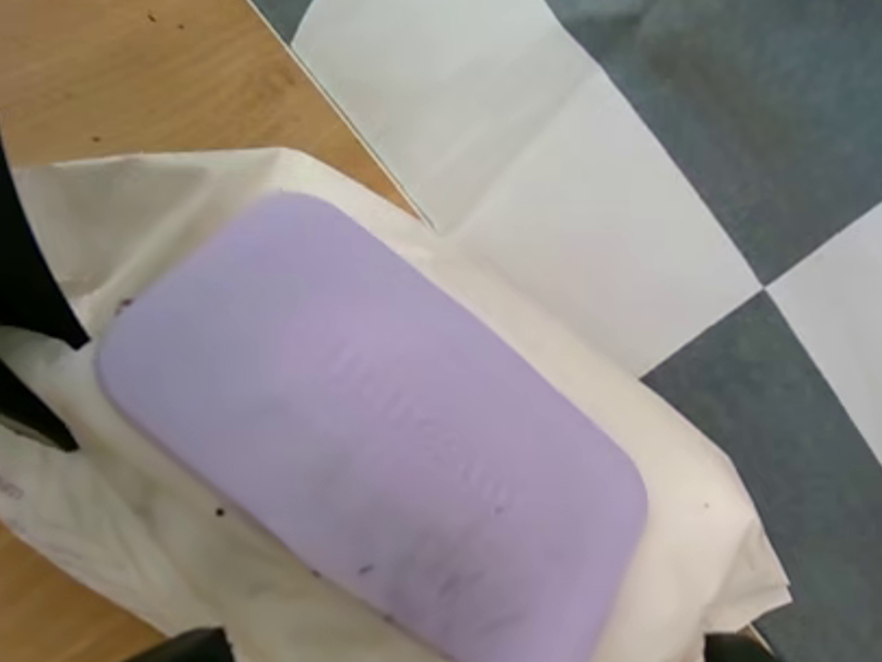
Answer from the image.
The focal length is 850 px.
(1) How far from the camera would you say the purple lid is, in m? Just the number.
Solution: 0.162
